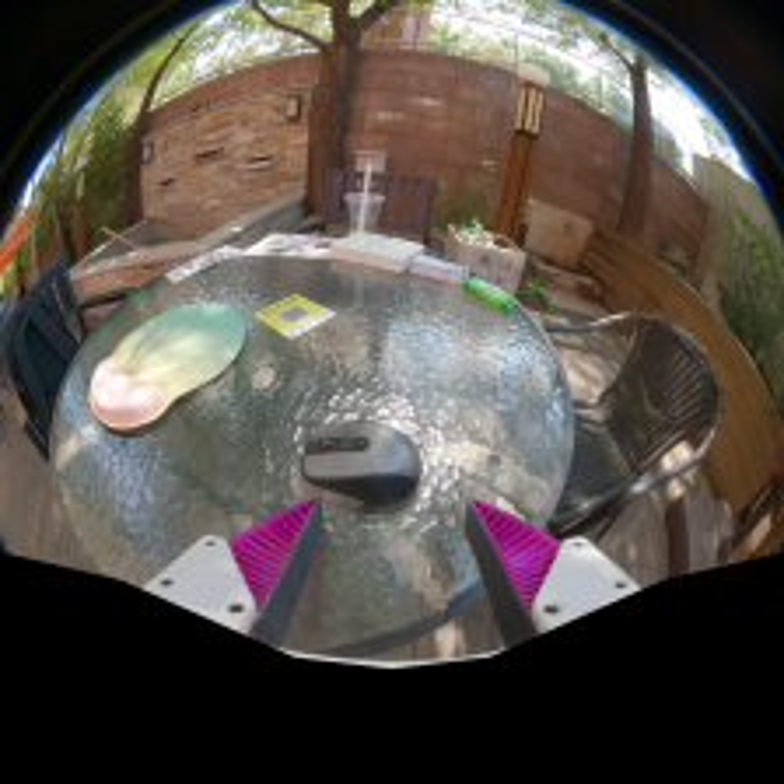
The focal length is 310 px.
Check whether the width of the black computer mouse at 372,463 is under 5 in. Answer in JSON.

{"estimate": true}

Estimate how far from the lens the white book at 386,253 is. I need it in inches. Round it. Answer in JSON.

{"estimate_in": 21}

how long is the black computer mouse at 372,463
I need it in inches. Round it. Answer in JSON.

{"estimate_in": 3}

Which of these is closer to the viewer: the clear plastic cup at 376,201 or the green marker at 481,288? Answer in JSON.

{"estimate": "green marker"}

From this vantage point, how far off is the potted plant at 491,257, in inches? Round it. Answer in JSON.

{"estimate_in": 63}

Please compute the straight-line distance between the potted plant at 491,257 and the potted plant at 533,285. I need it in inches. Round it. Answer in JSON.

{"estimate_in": 35}

